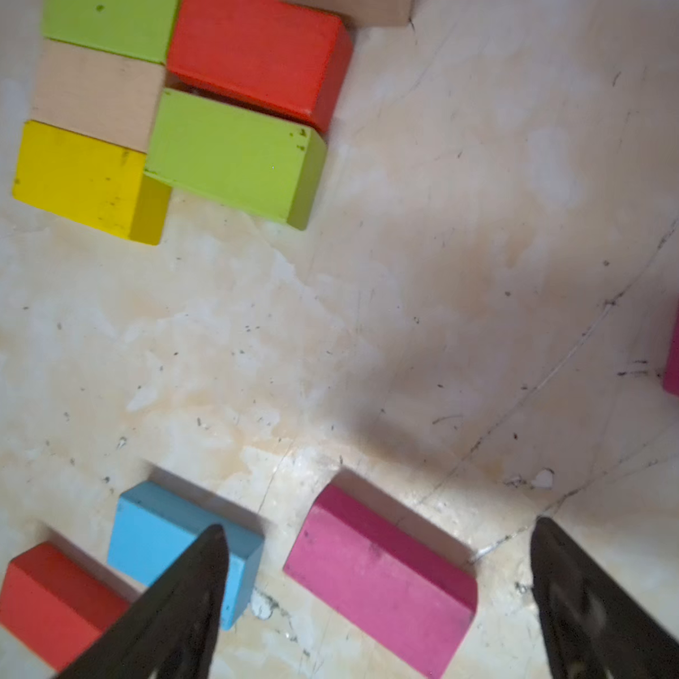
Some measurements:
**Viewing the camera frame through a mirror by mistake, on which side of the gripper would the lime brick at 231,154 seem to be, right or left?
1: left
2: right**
2

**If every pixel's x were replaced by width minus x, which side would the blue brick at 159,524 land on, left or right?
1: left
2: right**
2

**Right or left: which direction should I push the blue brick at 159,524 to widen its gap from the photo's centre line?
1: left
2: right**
1

